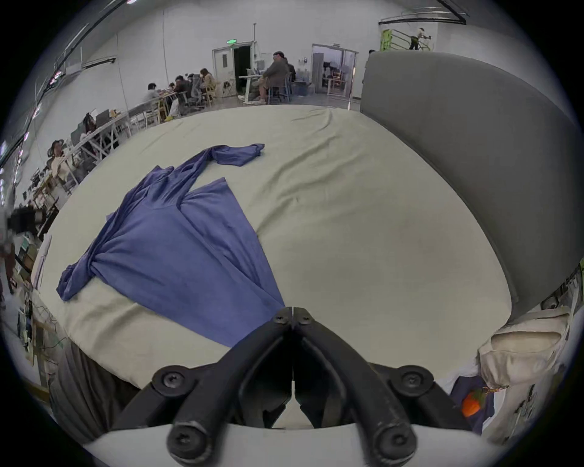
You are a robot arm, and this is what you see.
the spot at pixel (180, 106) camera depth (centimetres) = 301.6
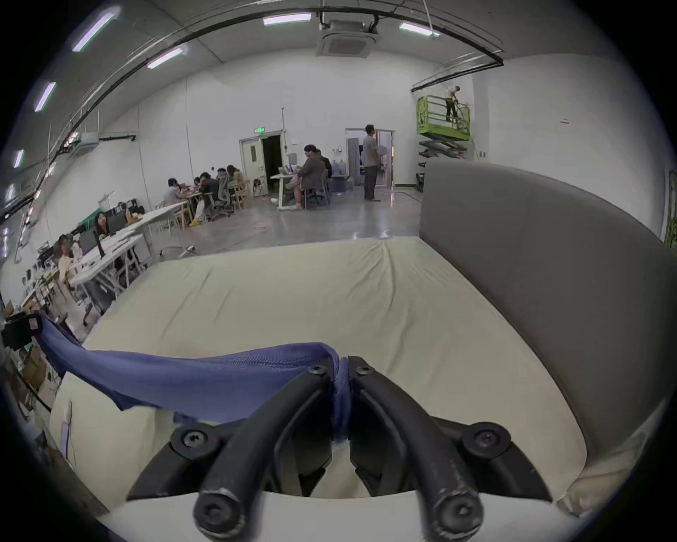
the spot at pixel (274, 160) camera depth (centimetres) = 579.2
